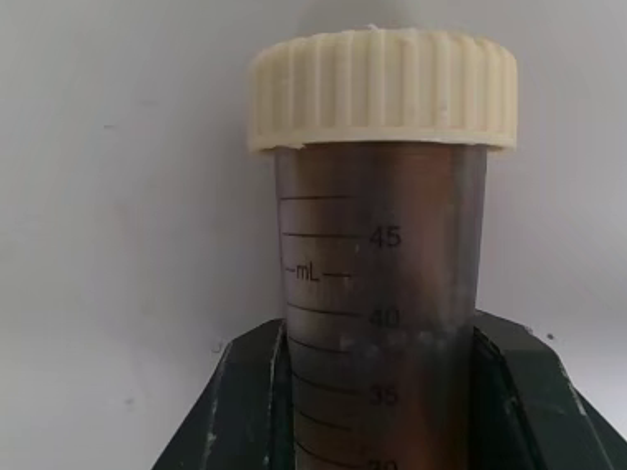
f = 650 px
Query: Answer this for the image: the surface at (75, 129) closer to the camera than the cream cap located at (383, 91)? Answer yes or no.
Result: No.
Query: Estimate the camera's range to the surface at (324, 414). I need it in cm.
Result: Close to 8.0 centimetres.
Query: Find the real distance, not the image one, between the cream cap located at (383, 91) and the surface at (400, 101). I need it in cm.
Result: That's roughly 0.2 centimetres.
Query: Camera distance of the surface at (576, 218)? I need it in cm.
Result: Around 9.9 centimetres.
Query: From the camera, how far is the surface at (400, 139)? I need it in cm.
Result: Estimated at 7.2 centimetres.
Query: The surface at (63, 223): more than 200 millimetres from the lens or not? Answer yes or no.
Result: No.
